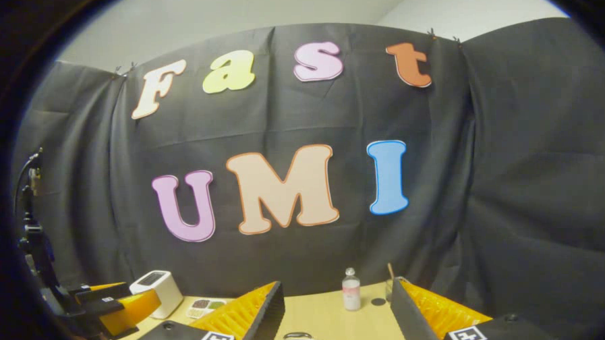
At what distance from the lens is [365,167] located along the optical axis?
0.76 meters

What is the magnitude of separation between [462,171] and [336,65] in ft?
2.35

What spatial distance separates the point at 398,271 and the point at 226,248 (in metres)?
0.70

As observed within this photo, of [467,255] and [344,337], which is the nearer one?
[344,337]

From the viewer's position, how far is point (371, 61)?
77.5 centimetres

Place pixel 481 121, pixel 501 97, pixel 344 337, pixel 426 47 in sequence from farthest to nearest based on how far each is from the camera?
pixel 426 47, pixel 481 121, pixel 501 97, pixel 344 337

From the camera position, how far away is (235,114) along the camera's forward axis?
2.503 feet

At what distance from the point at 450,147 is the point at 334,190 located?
507mm

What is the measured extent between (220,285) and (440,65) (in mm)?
1447

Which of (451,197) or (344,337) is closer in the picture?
(344,337)

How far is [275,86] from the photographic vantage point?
0.78 metres

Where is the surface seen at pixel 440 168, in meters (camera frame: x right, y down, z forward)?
(0.532, -0.022, 0.717)

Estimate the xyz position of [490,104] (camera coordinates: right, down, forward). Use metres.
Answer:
(0.718, -0.333, 0.578)

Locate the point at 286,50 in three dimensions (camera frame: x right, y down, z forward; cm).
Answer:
(-8.9, -58.0, 79.0)

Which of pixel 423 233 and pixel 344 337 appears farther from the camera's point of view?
pixel 423 233

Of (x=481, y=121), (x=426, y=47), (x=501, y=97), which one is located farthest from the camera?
(x=426, y=47)

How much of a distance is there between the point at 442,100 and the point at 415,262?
80.1cm

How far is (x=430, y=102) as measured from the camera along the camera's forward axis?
768 mm

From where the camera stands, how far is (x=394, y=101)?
76.6cm

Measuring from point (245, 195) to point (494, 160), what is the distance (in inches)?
36.47

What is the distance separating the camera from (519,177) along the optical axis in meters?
0.43

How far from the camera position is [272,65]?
0.78m

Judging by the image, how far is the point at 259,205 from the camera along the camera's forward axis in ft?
2.45
